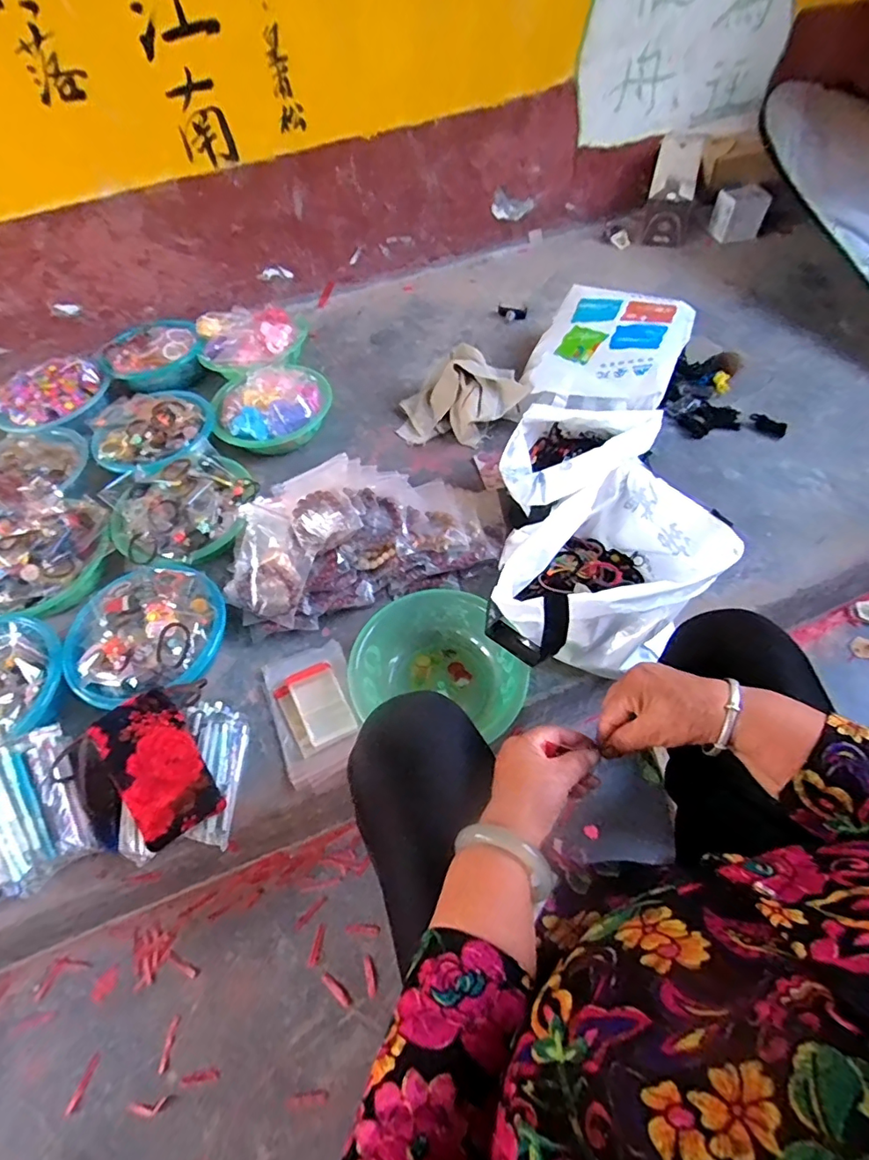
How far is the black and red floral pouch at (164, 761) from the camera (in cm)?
64.5
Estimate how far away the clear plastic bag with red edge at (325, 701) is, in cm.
74.3
